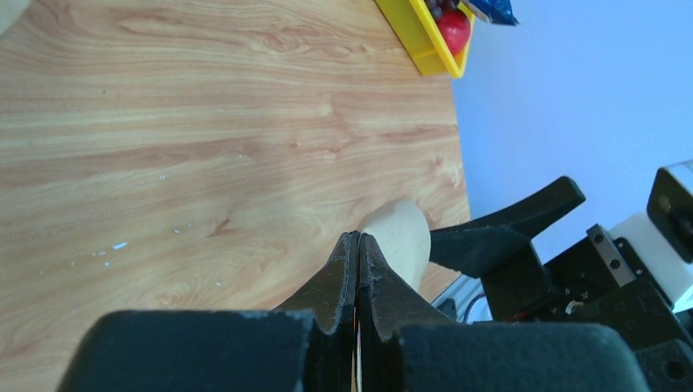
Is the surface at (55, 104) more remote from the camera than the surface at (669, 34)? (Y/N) N.
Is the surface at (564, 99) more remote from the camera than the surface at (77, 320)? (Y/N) Y.
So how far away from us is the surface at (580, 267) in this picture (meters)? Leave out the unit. 0.238
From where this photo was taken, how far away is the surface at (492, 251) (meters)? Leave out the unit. 0.265
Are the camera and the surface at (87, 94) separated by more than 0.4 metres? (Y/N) N.
